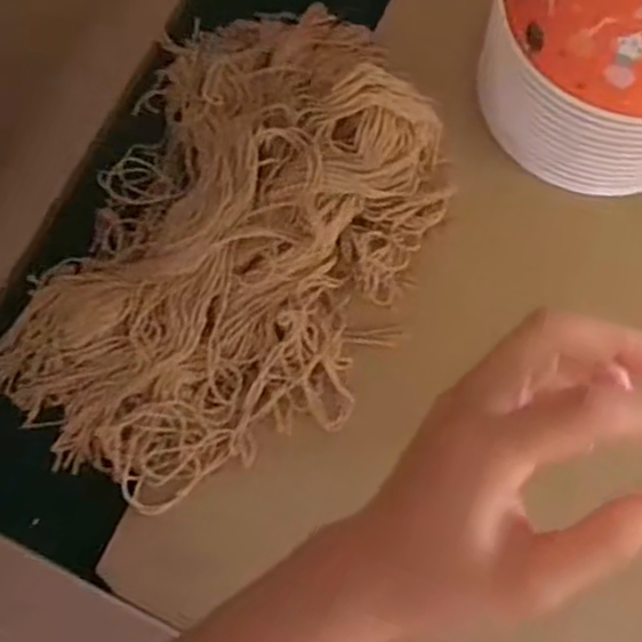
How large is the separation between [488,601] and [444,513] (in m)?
0.034

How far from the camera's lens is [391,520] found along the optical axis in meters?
0.292

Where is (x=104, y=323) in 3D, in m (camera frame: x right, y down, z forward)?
(-0.126, 0.001, 0.479)

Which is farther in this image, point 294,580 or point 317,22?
point 317,22

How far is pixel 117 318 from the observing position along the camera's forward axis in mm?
480

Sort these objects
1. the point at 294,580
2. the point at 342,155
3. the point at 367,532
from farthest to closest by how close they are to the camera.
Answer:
1. the point at 342,155
2. the point at 294,580
3. the point at 367,532

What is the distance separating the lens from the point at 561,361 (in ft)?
0.907

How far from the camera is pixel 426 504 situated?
0.275 metres

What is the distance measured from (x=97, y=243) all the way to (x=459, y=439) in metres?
0.341

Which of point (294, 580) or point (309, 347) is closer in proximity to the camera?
point (294, 580)

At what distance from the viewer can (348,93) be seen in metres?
0.461

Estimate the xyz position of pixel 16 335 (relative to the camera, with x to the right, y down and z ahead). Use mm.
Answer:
(-191, 8, 520)

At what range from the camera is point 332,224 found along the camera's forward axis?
0.489 m

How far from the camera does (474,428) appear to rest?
263 mm

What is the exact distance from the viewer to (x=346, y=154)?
0.482m

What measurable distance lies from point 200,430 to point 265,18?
0.295 meters

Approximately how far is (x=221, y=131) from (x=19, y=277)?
0.571 feet

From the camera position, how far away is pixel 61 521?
2.393ft

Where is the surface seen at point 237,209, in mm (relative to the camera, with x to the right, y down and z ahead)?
(-50, -66, 483)

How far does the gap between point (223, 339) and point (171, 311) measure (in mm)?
34

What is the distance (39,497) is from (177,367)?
0.301 metres

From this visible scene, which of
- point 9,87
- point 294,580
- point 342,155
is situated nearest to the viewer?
point 294,580
